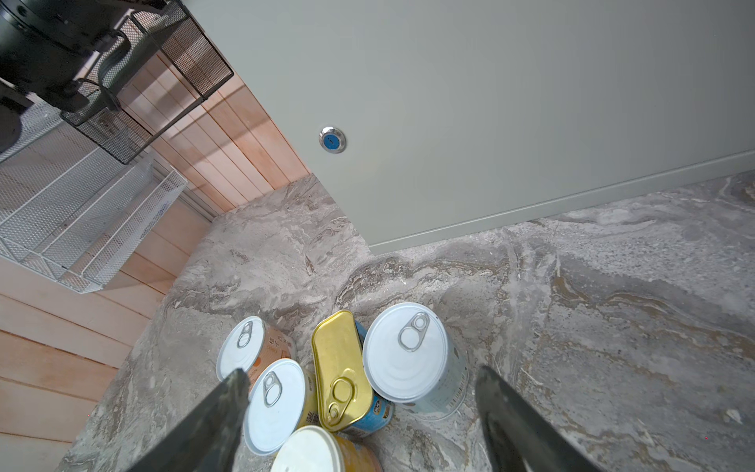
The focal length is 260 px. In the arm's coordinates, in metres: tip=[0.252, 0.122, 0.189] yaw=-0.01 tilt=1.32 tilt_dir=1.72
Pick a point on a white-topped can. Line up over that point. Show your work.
White-topped can: pixel (415, 364)
Going straight down, the gripper lands at: (478, 456)
Gap right in the picture: about -0.017 m
Gap up in the picture: about 0.047 m
Picture right, in the arm's axes = (cos(yaw), sin(yaw)) = (cos(-0.01), sin(-0.01)) = (1.000, -0.010)
Picture up, in the arm's axes = (-sin(yaw), cos(yaw)) = (0.010, 1.000)
Move = gap right * picture right + gap up * picture up = -0.017 * (1.000, -0.010) + 0.047 * (0.010, 1.000) = (-0.017, 0.047) m
Goal = tip + move = (0.252, 0.122) + (-0.017, 0.047) = (0.235, 0.169) m
Distance to move = sqrt((-0.017)^2 + 0.047^2) = 0.050 m
Lined up already (within 0.02 m)? 0.050 >= 0.02, so no
